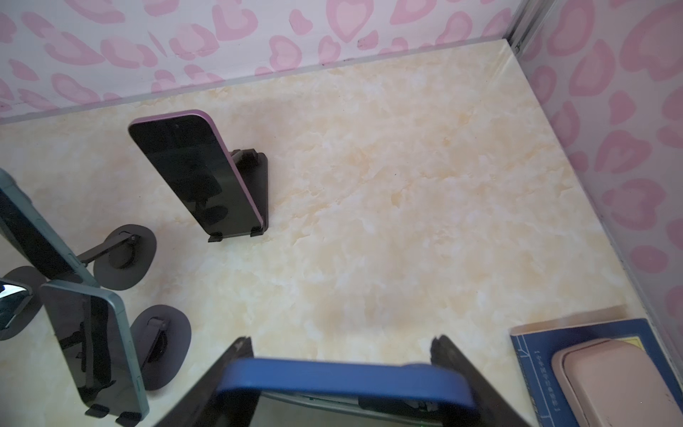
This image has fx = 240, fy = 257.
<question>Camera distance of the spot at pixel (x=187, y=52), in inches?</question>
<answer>Looks like 15.5 inches.</answer>
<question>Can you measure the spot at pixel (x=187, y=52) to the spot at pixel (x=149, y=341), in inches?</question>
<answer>roughly 15.9 inches</answer>
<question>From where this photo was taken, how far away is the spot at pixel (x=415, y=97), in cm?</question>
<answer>I'd say 37.9 centimetres.</answer>
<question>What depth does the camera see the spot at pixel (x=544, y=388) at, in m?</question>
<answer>The camera is 0.238 metres from the spot at pixel (x=544, y=388).</answer>
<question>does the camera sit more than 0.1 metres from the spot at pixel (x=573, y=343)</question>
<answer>yes</answer>
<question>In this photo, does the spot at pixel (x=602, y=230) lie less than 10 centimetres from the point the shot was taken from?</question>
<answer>no</answer>
